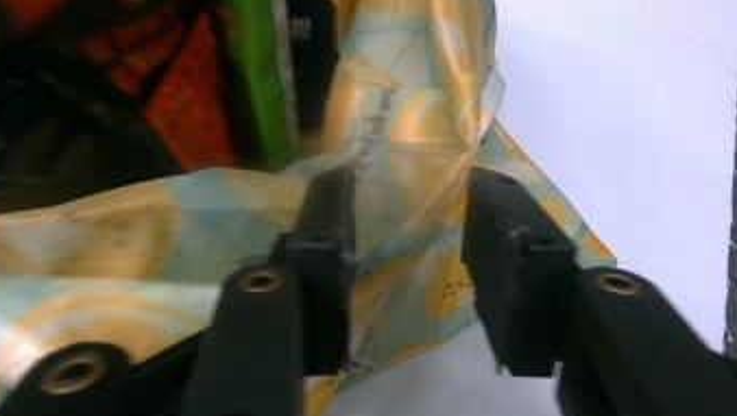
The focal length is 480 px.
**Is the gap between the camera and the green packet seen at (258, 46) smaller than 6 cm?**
no

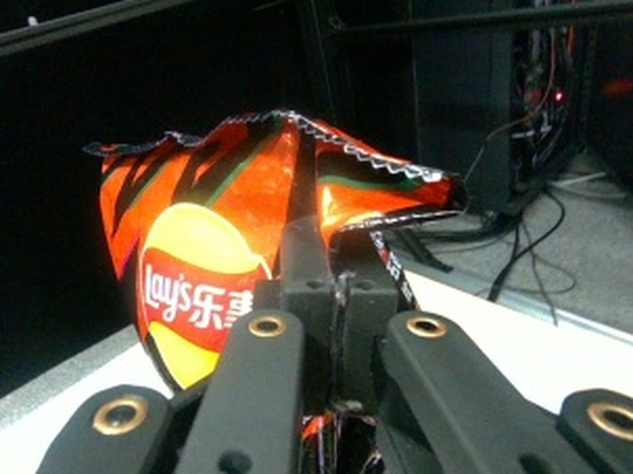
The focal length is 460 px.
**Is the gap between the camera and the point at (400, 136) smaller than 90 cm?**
no

